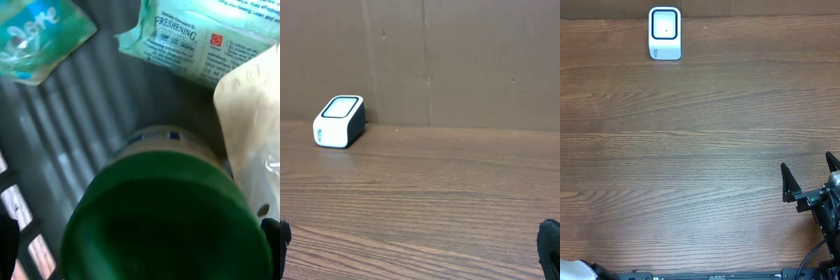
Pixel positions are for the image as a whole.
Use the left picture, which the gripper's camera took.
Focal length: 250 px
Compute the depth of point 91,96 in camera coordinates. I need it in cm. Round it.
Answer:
15 centimetres.
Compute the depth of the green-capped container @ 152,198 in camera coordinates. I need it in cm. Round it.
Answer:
7 centimetres.
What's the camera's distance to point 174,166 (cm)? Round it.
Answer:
8 centimetres.
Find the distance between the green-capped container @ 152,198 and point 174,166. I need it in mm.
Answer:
12 millimetres.
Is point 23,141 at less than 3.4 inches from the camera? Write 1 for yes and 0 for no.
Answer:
0
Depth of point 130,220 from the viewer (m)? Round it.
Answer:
0.07 metres.
